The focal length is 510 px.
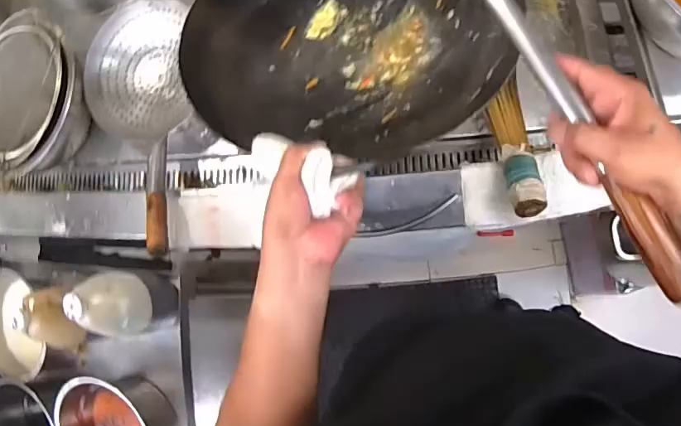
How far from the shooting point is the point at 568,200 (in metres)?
0.659

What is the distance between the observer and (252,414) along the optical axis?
42.0cm

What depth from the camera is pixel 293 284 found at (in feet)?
1.433

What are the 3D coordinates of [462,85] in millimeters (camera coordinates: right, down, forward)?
(151, -157, 610)

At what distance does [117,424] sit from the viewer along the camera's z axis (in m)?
0.699

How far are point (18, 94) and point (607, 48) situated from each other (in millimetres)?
1044

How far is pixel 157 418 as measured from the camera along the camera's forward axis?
0.726 meters

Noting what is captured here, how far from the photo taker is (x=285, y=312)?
0.438 metres

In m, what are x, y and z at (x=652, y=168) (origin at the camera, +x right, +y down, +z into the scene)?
(0.204, -0.021, 0.293)

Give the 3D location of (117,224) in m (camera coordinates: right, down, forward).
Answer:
(-0.374, 0.035, 0.808)

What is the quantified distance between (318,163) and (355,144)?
0.532 feet

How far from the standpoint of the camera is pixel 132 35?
0.846m

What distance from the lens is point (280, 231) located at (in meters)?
0.439

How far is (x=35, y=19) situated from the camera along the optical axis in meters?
0.768
